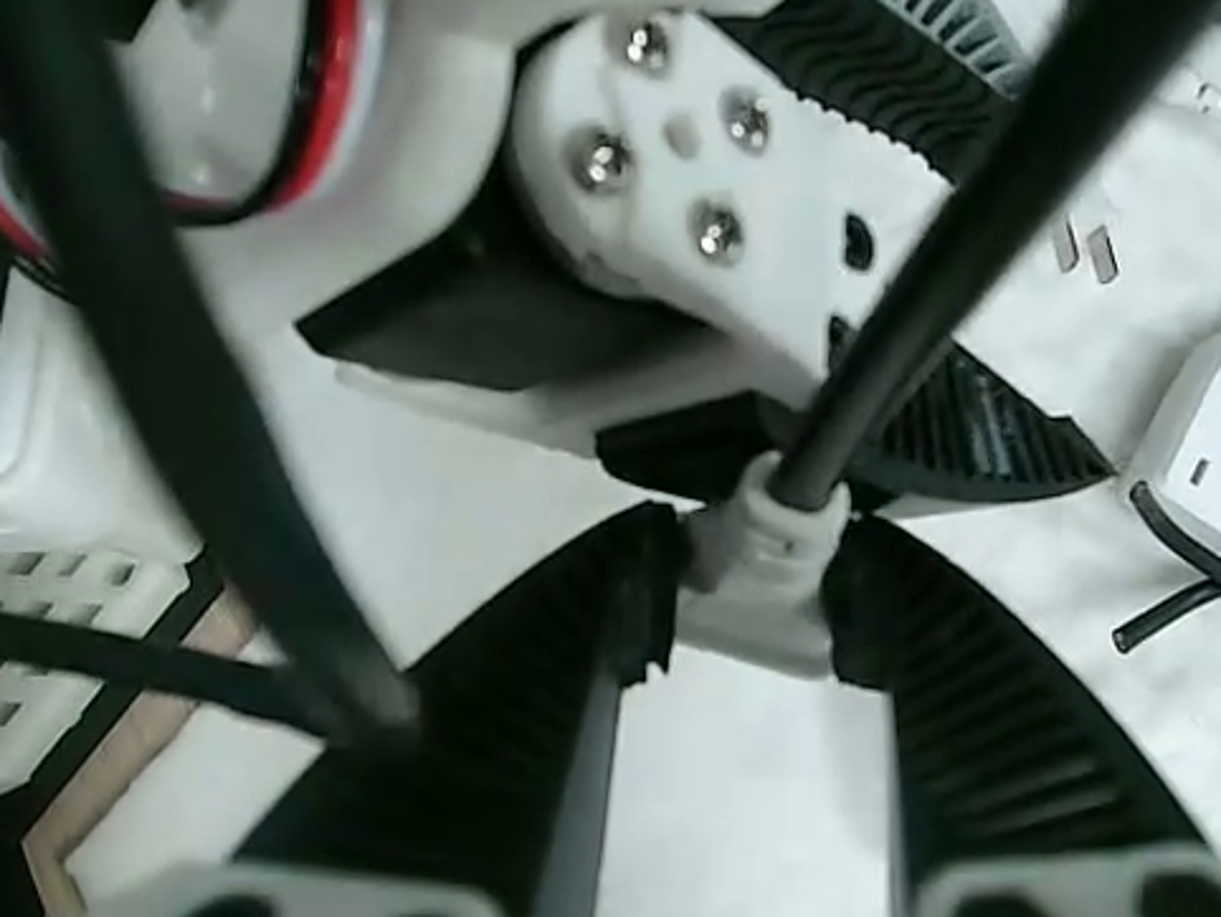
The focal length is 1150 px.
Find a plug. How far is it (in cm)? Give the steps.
Location: (768, 586)
Edges: (693, 552), (827, 569)
Apparent span = sqrt((827 - 693)**2 + (569 - 552)**2) = 135 px
Physical span ~ 1.6 cm
Distance from the camera = focal length * physical span / apparent span = 1150 * 1.6 / 135 = 13.6 cm
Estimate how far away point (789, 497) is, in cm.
11.8
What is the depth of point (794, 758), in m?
0.250
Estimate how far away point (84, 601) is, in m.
0.222
